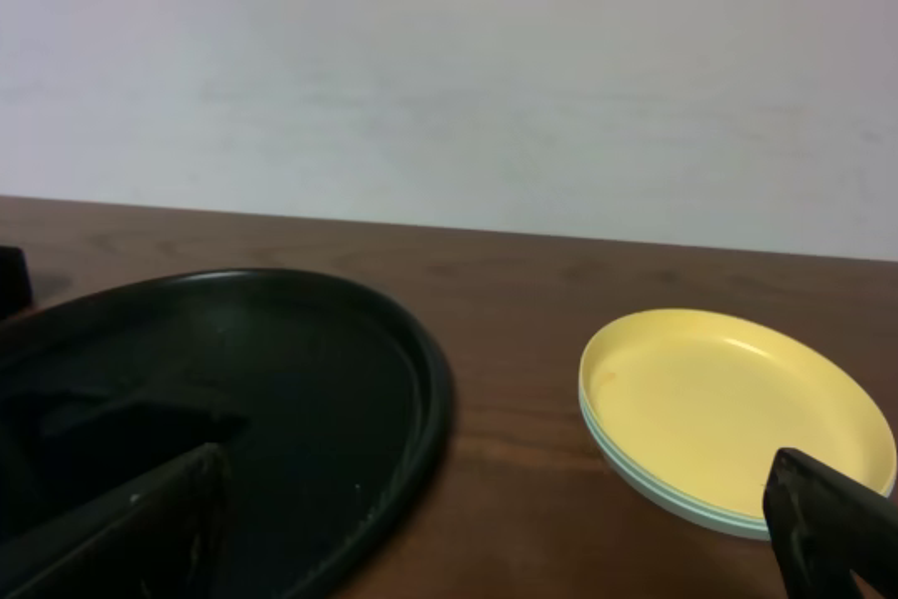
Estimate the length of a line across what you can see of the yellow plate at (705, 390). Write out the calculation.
Real size: about 17.7 cm
Opposite edges: (580, 390), (893, 445)
Size in pixels = sqrt((893 - 580)^2 + (445 - 390)^2) = 318 px
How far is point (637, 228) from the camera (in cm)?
59.8
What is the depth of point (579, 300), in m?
0.48
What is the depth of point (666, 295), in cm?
48.8
